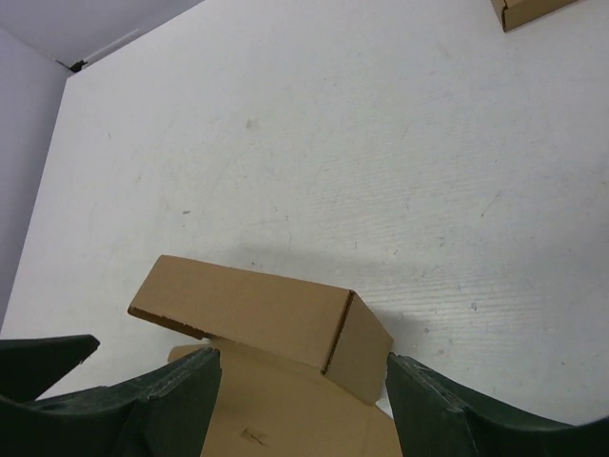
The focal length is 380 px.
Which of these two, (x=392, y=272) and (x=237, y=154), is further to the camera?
(x=237, y=154)

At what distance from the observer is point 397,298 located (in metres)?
0.286

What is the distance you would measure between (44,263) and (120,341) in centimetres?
25.7

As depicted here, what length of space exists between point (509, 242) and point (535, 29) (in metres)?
0.169

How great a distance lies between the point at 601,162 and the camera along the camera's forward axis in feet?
0.787

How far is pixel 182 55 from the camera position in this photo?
1.762 feet

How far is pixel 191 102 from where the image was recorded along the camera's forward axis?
495 mm

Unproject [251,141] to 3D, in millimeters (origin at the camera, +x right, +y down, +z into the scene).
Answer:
(-57, -95, 416)

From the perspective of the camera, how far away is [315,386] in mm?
301

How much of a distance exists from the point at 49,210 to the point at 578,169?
2.374 ft

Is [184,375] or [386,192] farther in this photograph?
[386,192]

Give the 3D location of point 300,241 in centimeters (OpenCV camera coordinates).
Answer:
(-0.2, 1.3, 34.8)

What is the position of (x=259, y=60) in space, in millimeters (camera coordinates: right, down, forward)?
(-52, -199, 446)

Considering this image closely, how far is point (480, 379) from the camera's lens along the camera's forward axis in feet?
0.801

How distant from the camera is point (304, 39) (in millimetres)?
414

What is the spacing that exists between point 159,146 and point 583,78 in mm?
464

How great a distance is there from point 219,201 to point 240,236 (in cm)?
5.7

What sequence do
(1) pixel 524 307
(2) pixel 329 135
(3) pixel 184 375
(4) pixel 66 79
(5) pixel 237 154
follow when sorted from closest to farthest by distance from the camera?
(3) pixel 184 375 → (1) pixel 524 307 → (2) pixel 329 135 → (5) pixel 237 154 → (4) pixel 66 79

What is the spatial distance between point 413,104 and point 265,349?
0.779 ft

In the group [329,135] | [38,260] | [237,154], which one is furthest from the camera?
[38,260]

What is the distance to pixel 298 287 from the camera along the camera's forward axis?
0.230m

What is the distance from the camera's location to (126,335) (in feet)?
1.449

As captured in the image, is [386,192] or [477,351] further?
[386,192]
